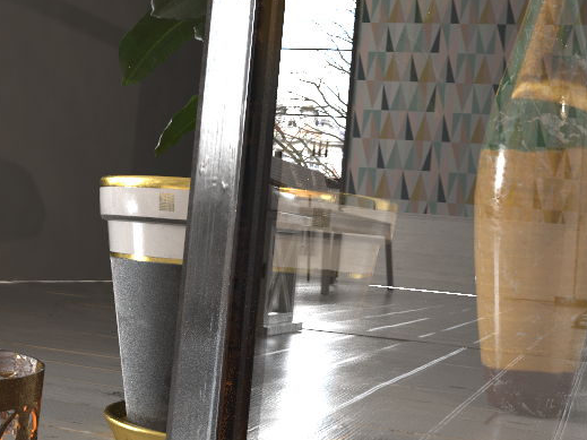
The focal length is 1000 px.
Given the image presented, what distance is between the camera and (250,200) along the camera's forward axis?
574 millimetres

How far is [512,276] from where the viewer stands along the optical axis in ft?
1.19

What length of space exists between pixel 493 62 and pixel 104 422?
0.96 m

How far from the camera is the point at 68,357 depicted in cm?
181

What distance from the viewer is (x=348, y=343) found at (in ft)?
1.53

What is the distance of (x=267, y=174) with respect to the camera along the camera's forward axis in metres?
0.56

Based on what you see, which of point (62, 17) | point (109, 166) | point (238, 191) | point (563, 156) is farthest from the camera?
point (109, 166)

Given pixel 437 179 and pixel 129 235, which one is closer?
pixel 437 179

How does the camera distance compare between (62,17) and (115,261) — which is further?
(62,17)

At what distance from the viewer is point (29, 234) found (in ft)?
13.3

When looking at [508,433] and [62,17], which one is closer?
[508,433]

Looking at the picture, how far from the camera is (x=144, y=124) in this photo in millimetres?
4892

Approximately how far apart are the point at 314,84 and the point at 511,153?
17 cm

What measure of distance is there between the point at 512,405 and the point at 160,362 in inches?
29.8

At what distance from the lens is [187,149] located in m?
5.37

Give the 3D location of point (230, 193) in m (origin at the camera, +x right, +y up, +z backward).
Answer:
(-0.04, 0.02, -0.58)

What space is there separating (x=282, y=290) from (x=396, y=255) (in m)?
0.11

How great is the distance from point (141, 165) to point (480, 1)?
4.59 metres

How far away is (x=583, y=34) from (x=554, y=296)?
0.09m

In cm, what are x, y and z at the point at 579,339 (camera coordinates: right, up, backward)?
(9, -4, -33)

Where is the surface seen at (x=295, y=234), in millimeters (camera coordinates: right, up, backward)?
(1, -8, -524)

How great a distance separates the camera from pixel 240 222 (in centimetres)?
57

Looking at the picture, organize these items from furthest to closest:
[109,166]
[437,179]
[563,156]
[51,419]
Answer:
1. [109,166]
2. [51,419]
3. [437,179]
4. [563,156]
